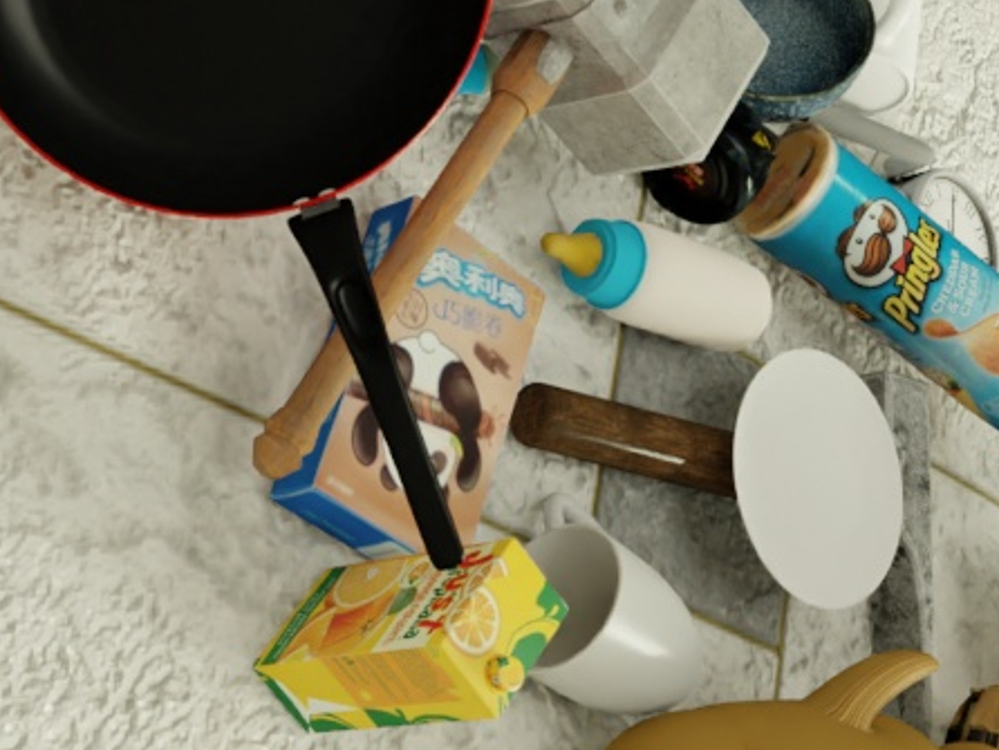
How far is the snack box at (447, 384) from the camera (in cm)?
90.6
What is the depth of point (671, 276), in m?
0.997
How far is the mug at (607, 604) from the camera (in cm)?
95.3
